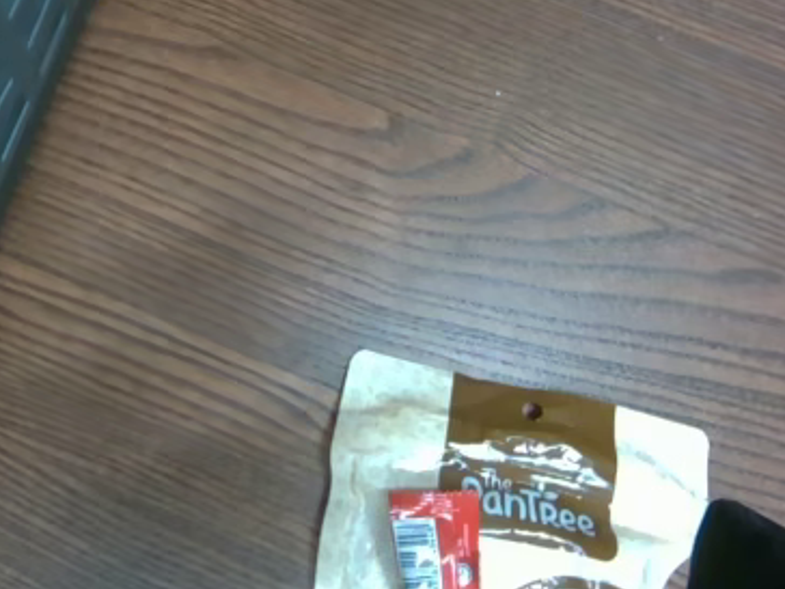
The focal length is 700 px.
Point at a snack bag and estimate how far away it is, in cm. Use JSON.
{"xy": [587, 473], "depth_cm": 27.7}
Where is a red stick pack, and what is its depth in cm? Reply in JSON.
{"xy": [438, 516], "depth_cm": 26.0}
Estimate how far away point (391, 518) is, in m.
0.263
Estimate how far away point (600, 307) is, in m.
0.303
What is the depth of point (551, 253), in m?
0.305
